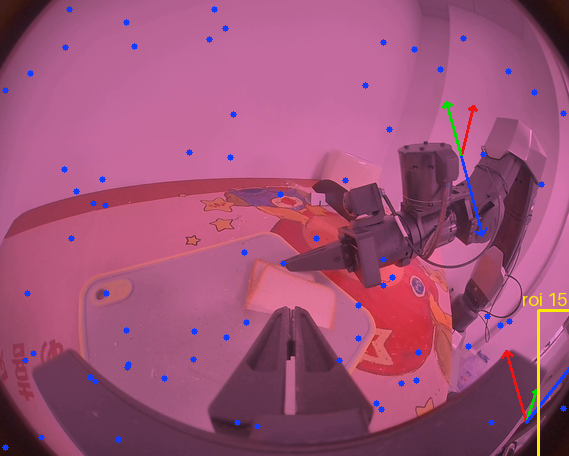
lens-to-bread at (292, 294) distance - 14 centimetres
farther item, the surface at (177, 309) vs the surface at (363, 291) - The surface at (363, 291)
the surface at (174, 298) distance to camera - 12 centimetres
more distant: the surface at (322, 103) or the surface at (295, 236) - The surface at (322, 103)
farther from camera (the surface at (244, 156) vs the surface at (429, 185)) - The surface at (244, 156)
